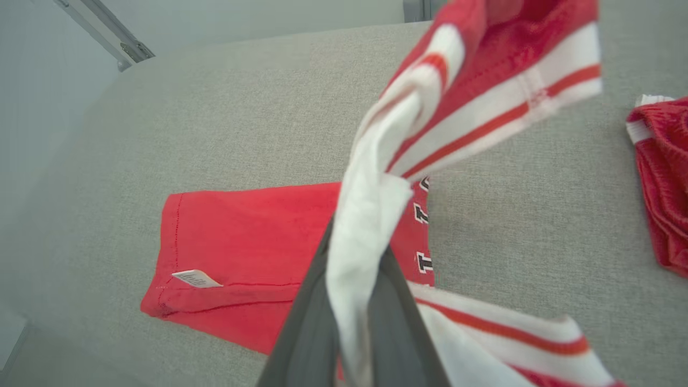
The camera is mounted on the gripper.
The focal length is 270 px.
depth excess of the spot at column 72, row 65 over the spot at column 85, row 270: 0.436 m
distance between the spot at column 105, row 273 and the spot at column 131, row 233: 0.055 m
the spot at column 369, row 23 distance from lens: 0.692 m
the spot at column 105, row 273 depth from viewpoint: 0.297 m
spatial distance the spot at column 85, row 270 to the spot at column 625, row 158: 0.562 m
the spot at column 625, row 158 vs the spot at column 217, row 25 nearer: the spot at column 625, row 158
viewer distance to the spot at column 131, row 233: 0.304 m
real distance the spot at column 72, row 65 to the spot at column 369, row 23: 0.880 m
